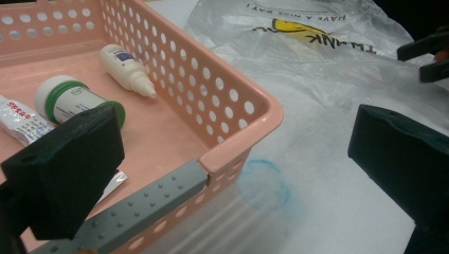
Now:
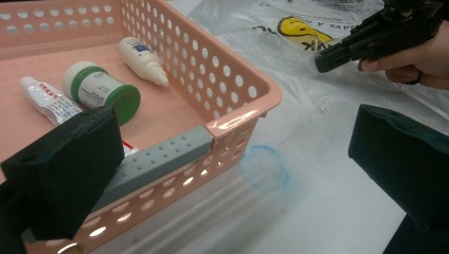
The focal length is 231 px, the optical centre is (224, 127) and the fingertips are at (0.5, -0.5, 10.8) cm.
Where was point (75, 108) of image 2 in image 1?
[50, 130]
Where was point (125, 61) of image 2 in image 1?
[108, 71]
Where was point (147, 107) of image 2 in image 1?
[134, 121]
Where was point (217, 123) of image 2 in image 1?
[212, 153]
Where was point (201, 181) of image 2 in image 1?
[196, 207]
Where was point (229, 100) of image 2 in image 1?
[223, 115]
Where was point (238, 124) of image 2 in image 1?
[235, 154]
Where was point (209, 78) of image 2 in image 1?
[200, 91]
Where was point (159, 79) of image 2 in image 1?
[145, 91]
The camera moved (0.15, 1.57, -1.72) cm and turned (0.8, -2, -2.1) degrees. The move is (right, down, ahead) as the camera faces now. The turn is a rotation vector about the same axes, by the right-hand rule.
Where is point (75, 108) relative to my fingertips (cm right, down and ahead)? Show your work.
Same point in image 1: (50, 130)
Lens distortion: small
Corrected for the turn = (50, 130) rotated by (-0.8, 2, 2.1) degrees = (62, 127)
Shift in y = 127 - 108 = 19 px
Pixels from centre = 127 - 127 = 0 px
Depth = (focal length * move down - pixels from centre * move ahead) / shift = (231 * 1.57 - 0 * (-1.72)) / 19 = (362.67 - 0) / 19 = 362.67 / 19 = 19.1 cm
Right of the camera: about -12.5 cm
Down from the camera: about -1.5 cm
Offset = (right, down, depth) - fingertips = (-12.5, -1.5, 19.1) - (0.5, -0.5, 10.8) = (-13.0, -1.0, 8.3) cm
Between the fingers? no
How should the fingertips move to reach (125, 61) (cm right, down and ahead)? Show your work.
Same point in image 1: (108, 71)
Lens distortion: small
Corrected for the turn = (108, 71) rotated by (-0.8, 2, 2.1) degrees = (120, 71)
Shift in y = 71 - 61 = 10 px
Pixels from centre = 71 - 127 = -56 px
Depth = (focal length * move down - pixels from centre * move ahead) / shift = (231 * 1.57 - (-56) * (-1.72)) / 10 = (362.67 - 96.32) / 10 = 266.35 / 10 = 26.6 cm
Right of the camera: about -11.6 cm
Down from the camera: about -7.6 cm
Offset = (right, down, depth) - fingertips = (-11.6, -7.6, 26.6) - (0.5, -0.5, 10.8) = (-12.1, -7.1, 15.8) cm
Between the fingers? no
